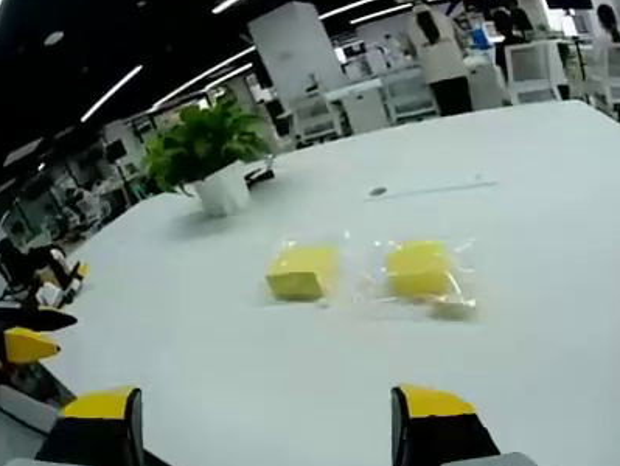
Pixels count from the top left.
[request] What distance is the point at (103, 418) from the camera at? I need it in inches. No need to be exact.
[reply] Approx. 3 in
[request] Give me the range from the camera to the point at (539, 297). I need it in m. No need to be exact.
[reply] Approx. 0.29 m
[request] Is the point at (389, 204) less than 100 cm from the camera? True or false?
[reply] True
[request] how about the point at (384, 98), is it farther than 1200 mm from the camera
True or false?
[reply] True
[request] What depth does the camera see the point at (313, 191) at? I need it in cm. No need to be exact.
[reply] Approx. 83 cm
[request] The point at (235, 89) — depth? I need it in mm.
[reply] Approx. 5369 mm
